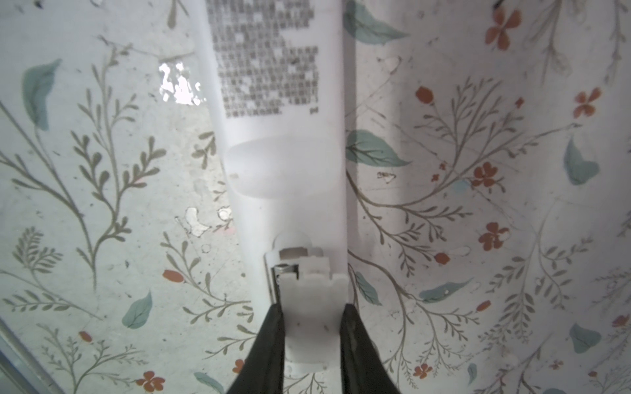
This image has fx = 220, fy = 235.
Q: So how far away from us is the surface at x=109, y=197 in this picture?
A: 10.2 centimetres
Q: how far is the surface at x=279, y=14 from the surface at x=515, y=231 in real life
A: 15.0 centimetres
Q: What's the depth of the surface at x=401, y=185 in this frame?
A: 10.8 centimetres
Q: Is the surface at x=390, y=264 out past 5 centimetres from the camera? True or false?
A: true
